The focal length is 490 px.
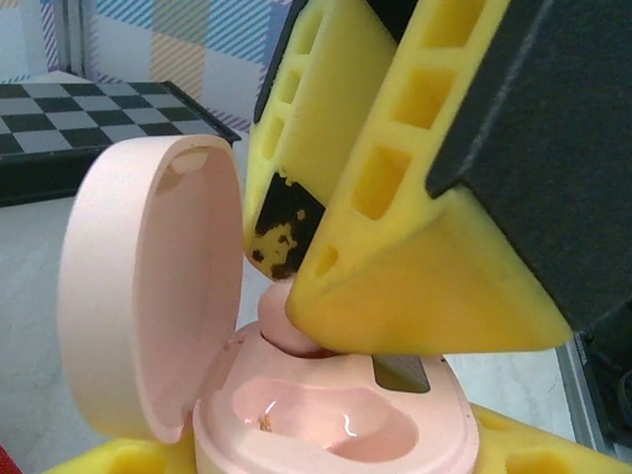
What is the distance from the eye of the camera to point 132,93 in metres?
0.606

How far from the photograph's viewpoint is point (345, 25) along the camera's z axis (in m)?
0.097

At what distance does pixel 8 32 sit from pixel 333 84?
0.732 meters

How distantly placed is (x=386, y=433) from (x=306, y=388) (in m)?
0.014

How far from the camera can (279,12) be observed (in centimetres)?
67.9

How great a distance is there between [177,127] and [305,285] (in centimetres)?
52.1

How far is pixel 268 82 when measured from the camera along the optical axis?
117 millimetres

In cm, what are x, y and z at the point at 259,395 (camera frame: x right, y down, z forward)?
(-0.8, 2.2, 6.6)

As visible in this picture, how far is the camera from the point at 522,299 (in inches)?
2.34

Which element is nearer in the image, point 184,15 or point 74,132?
point 74,132

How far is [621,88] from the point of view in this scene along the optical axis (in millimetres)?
52

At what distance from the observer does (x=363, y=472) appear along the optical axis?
5.1 cm

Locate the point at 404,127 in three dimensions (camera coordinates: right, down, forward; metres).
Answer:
(0.012, -0.014, 0.063)

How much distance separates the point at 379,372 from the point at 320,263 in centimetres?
1.9

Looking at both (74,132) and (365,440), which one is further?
(74,132)

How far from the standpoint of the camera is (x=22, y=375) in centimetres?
30.3

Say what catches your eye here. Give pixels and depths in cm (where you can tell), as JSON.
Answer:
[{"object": "pink charging case", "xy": [340, 453], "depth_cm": 5.6}, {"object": "lid", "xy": [148, 293]}]

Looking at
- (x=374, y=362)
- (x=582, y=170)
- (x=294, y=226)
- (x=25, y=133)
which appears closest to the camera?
(x=582, y=170)
